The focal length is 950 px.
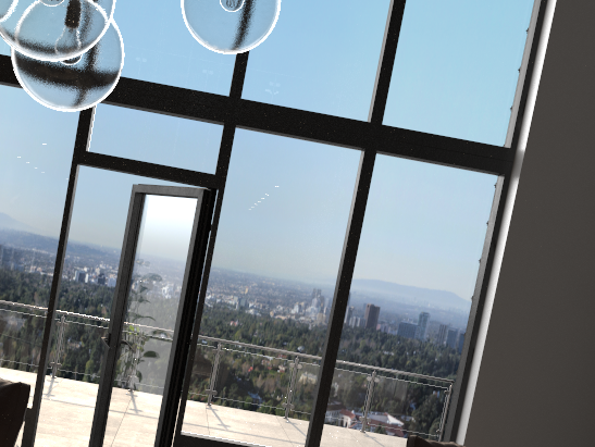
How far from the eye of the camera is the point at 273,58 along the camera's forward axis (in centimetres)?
595

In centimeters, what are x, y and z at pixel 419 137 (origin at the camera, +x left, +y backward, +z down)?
(-72, -592, -50)

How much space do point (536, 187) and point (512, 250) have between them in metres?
0.39

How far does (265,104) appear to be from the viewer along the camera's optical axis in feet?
19.1

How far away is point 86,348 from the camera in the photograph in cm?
1024

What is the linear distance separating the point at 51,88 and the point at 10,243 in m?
3.96

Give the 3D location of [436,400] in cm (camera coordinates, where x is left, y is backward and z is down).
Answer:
(-87, -598, 111)

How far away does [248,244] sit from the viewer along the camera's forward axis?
232 inches

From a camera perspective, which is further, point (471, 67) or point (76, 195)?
point (76, 195)

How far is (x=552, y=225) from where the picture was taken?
5827mm

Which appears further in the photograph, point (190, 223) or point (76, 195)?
point (76, 195)

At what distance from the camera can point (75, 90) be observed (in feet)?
6.52

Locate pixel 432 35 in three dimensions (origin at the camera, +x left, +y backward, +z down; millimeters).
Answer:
(-796, -6067, -1110)

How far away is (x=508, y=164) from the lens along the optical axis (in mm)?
5982

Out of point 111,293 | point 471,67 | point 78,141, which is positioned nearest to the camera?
point 78,141

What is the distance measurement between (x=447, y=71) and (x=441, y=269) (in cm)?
119

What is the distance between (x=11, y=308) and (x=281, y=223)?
68.5 inches

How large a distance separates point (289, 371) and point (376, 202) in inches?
45.8

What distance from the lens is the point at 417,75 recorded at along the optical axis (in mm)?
6048

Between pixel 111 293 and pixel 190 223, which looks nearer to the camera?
pixel 190 223

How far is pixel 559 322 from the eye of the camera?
581 cm

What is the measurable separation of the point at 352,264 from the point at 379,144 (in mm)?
732

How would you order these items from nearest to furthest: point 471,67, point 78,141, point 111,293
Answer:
point 78,141
point 471,67
point 111,293
